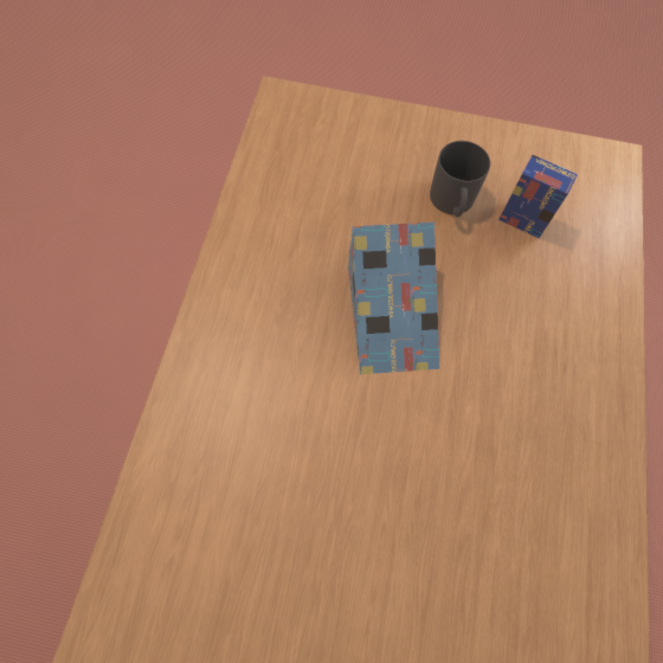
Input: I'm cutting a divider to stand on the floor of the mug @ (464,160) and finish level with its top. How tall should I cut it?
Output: about 8.3 centimeters
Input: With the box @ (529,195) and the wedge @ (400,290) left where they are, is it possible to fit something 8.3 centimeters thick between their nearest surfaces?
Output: yes
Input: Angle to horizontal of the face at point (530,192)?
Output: about 90 deg
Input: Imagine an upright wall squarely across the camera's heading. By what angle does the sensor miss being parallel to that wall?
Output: about 66 deg
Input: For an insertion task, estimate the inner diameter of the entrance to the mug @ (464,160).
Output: about 8.0 centimeters
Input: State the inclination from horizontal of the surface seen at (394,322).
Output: about 30 deg
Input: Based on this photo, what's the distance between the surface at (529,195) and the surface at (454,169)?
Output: about 15.2 centimeters
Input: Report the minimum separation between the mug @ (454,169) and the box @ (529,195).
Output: about 4.8 centimeters
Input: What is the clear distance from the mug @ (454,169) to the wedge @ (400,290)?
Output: about 8.6 centimeters
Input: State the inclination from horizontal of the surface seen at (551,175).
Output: about 0 deg
